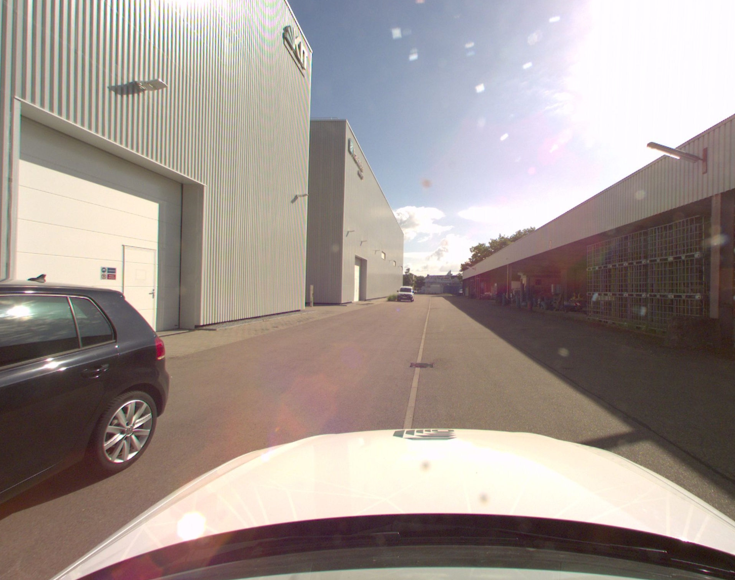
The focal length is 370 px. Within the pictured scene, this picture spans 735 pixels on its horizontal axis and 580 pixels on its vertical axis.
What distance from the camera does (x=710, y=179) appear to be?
8.59 m

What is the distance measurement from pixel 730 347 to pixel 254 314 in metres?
15.2

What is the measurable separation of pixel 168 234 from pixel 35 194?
3.67m

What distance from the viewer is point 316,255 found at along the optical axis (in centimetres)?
3008

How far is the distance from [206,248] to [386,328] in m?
6.47

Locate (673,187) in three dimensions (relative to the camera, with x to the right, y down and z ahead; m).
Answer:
(9.26, -3.08, 10.12)

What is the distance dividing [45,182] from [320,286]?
72.1 ft

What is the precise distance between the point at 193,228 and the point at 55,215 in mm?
3796

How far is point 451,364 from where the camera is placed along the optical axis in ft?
24.2

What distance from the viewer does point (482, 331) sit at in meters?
12.5

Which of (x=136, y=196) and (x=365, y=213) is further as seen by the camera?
(x=365, y=213)

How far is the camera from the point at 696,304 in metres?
9.21

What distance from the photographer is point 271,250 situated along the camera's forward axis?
17.0 m

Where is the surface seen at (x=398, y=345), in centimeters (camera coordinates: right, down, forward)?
(88, 149, 1011)

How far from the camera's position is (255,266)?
15.5 m

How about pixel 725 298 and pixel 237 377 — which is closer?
pixel 237 377

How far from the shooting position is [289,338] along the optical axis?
1037 cm

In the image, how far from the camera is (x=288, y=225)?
18801 millimetres

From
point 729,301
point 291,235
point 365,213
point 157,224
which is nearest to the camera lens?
point 729,301

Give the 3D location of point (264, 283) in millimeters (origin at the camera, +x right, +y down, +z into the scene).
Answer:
(-4216, -256, 16423)

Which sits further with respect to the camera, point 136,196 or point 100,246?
point 136,196

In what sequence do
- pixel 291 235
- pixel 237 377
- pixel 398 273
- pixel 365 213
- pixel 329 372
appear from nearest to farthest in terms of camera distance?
pixel 237 377
pixel 329 372
pixel 291 235
pixel 365 213
pixel 398 273

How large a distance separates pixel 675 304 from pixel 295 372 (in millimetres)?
11194
